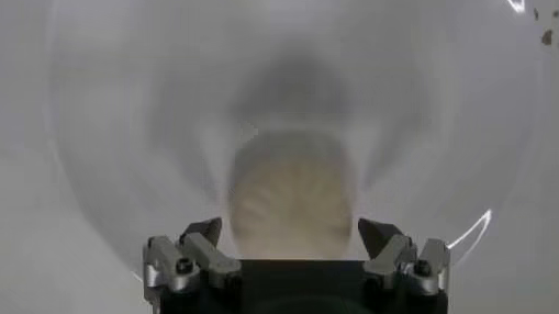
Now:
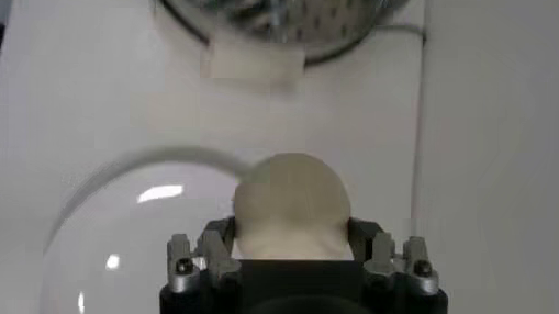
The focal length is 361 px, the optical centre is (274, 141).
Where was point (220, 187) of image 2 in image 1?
out of view
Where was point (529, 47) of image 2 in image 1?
out of view
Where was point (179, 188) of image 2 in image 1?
out of view
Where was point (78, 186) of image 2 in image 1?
out of view
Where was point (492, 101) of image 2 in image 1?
out of view
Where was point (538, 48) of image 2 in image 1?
out of view
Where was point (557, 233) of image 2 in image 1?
out of view
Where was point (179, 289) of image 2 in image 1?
on the gripper
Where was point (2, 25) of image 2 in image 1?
out of view
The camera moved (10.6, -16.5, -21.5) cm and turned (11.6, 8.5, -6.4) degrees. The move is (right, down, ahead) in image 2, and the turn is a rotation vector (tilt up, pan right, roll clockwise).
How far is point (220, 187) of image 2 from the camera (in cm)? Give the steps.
In image 1: out of view, so can't triangulate
Estimated depth ≈ 48.0 cm
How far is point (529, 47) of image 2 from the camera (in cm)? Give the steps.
In image 1: out of view, so can't triangulate
Estimated depth ≈ 40.5 cm
